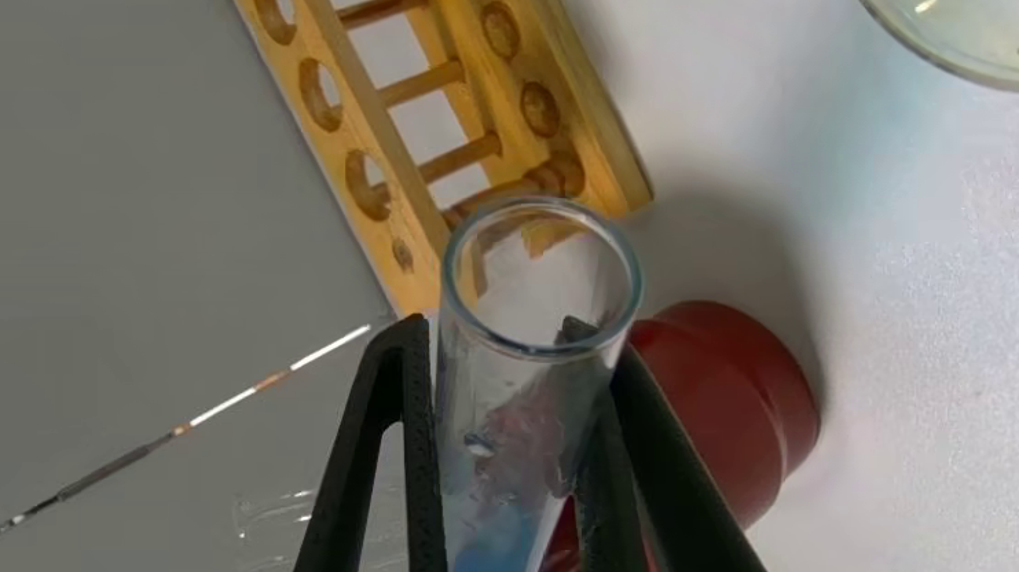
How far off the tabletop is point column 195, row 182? 7.2 cm
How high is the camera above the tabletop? 21.3 cm
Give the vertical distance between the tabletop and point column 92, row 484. 18.9 cm
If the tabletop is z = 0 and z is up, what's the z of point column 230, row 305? 8.8 cm
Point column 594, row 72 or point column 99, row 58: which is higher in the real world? point column 99, row 58
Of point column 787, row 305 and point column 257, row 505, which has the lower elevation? point column 787, row 305
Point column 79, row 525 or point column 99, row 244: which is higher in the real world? point column 79, row 525
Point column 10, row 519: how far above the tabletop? 22.8 cm
